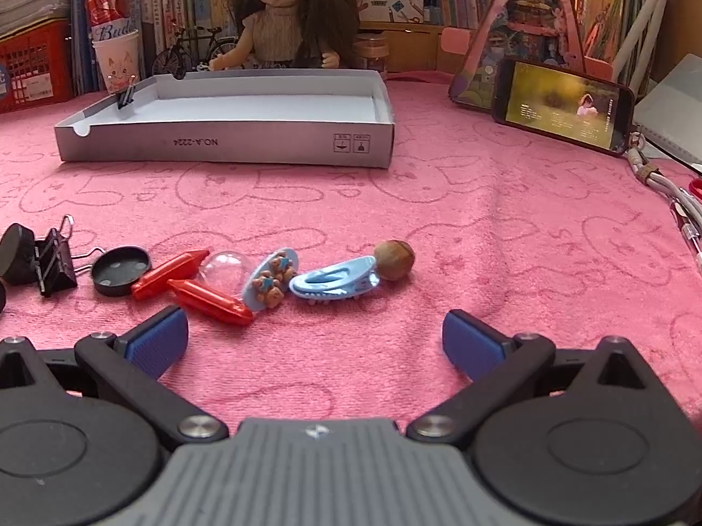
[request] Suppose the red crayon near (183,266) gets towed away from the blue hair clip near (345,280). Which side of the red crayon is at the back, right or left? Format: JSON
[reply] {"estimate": "right"}
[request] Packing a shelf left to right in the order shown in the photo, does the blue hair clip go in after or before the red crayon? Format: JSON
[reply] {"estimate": "after"}
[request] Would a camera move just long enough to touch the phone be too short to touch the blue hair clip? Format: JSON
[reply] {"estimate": "no"}
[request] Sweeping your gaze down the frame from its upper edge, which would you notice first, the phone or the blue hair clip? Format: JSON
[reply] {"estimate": "the phone"}
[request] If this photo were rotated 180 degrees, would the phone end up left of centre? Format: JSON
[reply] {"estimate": "yes"}
